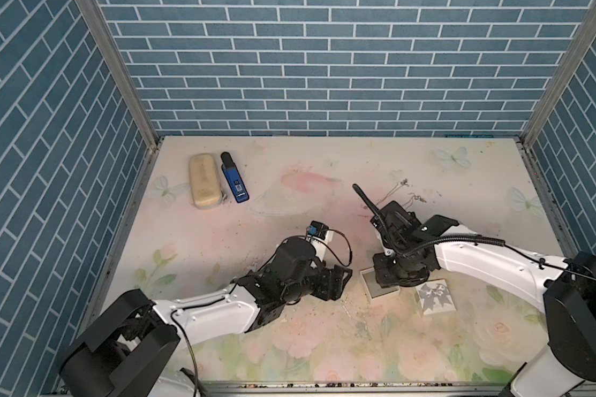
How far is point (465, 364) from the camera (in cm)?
82.4
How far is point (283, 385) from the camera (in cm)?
82.1
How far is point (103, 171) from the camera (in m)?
0.998
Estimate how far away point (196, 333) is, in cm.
51.5
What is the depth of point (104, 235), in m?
1.016
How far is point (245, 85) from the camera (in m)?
1.122
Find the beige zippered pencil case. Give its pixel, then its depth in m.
(205, 184), 1.076 m
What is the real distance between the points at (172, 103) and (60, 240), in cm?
49.3
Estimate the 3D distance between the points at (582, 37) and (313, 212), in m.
0.812
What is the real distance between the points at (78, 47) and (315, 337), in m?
0.850
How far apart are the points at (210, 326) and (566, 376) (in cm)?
48.6
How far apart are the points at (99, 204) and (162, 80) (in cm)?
37.6
